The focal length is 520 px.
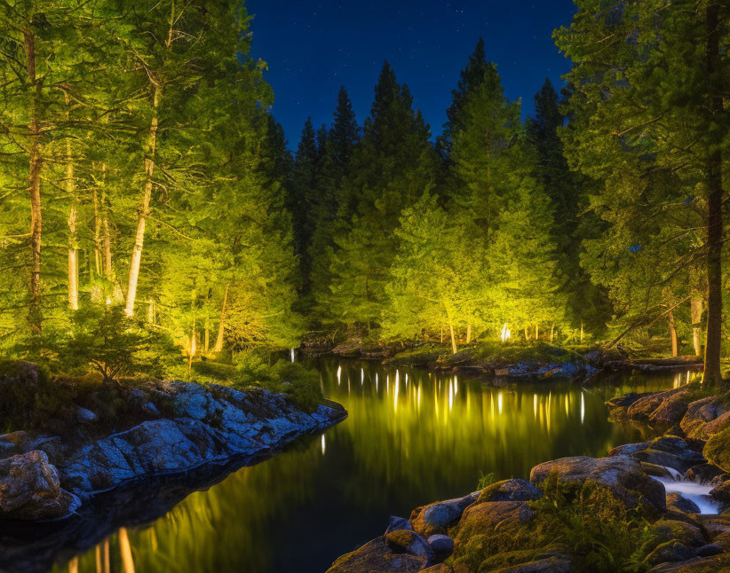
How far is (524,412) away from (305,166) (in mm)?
44488

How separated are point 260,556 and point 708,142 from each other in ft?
44.2

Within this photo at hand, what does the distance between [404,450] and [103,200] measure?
12587 mm

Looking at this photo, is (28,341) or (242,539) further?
(28,341)

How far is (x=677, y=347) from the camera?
28.2 metres

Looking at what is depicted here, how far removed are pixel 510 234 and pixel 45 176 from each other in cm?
2392

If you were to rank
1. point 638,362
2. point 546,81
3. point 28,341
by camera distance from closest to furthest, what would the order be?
point 28,341, point 638,362, point 546,81

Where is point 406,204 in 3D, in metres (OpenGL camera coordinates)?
(3.27, 6.50, -41.19)

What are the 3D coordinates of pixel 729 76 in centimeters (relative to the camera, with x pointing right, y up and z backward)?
(914, 526, -1287)

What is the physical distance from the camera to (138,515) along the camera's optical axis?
33.5 ft

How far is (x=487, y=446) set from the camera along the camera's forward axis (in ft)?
49.3

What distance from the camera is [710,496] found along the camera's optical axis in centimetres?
904

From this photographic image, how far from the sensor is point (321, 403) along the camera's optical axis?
19.9 m

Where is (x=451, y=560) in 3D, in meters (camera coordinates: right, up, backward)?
(1.13, -3.57, -6.82)

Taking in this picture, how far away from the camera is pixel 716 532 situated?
6.38 metres

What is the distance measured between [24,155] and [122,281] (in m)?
9.68

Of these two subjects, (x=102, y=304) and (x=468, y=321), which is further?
(x=468, y=321)

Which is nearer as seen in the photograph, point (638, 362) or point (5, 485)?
point (5, 485)

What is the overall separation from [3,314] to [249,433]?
23.7ft

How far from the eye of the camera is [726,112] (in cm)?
1260

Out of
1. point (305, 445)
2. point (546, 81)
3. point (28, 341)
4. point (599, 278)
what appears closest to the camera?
point (28, 341)

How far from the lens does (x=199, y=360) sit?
20.0m

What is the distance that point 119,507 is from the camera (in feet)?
34.6
